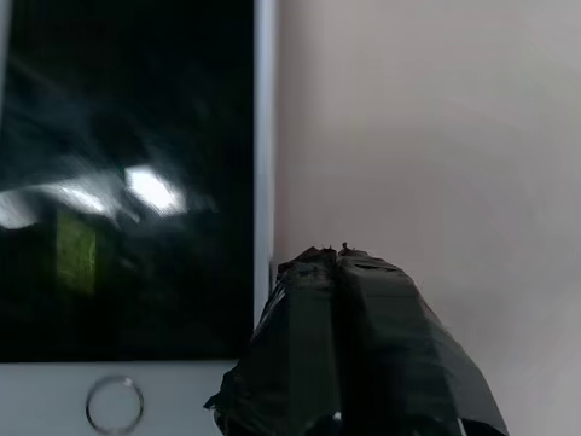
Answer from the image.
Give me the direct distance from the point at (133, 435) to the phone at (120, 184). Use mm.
51 mm
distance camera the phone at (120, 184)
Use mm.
98 mm
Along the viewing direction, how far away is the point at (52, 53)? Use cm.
10.0 cm
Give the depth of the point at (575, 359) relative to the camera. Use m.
0.107 m
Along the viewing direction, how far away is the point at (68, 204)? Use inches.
3.8 in
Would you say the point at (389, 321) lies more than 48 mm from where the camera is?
yes
